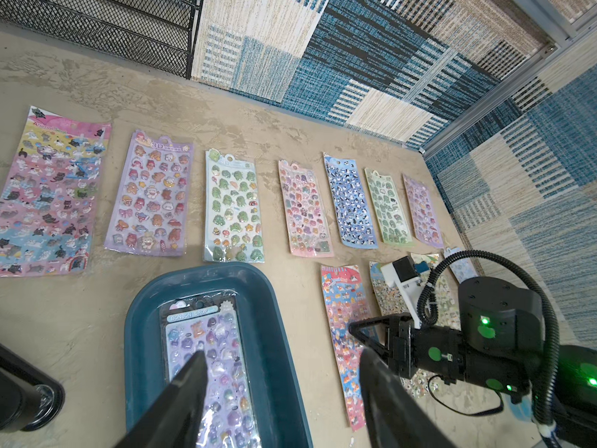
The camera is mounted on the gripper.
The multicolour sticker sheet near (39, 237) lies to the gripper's left.
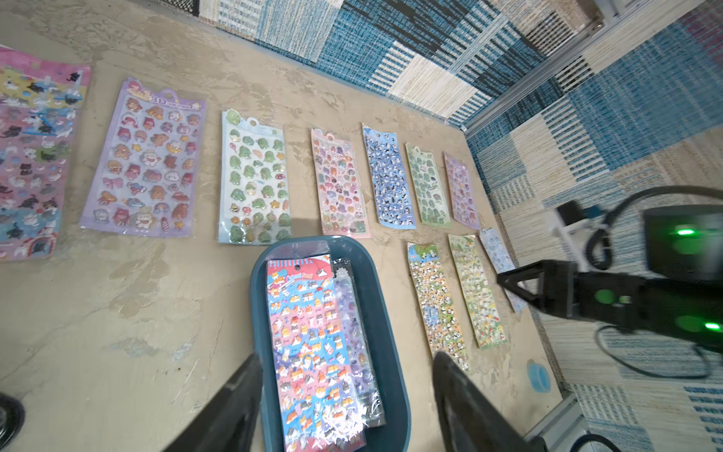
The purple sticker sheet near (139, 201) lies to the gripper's left.
